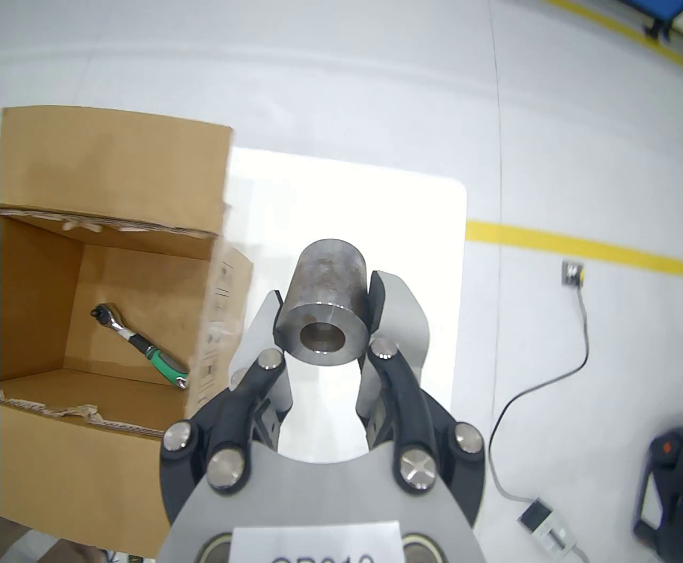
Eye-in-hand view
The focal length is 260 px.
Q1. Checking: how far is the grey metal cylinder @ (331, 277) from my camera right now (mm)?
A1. 102 millimetres

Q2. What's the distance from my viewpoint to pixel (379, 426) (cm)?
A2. 8.0 centimetres

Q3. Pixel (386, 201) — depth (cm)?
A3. 47.6 centimetres

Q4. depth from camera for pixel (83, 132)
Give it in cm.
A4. 26.8 centimetres

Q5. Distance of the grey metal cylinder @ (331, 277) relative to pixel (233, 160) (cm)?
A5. 45.5 centimetres

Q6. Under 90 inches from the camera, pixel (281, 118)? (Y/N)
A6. Y

